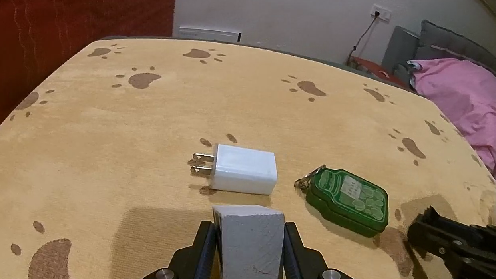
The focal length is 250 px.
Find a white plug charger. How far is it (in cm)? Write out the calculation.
Position in the image: (244, 170)
Endpoints: (232, 191), (237, 147)
Apparent size = √((237 - 232)² + (191 - 147)²) = 44 px
Actual size ≈ 3.1 cm
Depth = focal length × actual size / apparent size = 250 × 3.1 / 44 = 17.6 cm
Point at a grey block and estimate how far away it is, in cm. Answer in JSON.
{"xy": [251, 232], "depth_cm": 10.4}
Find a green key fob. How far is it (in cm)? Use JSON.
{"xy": [349, 201], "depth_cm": 16.3}
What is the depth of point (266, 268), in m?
0.105
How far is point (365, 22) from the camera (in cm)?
138.0
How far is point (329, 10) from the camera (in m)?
1.341
